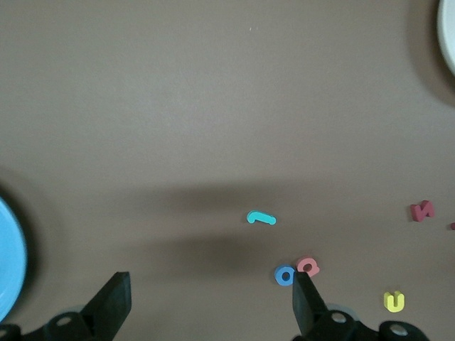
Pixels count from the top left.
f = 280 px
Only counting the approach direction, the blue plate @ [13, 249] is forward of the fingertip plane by 0.116 meters.
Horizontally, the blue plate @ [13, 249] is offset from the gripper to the left.
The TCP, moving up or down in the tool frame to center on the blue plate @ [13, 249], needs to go 0.026 meters down.
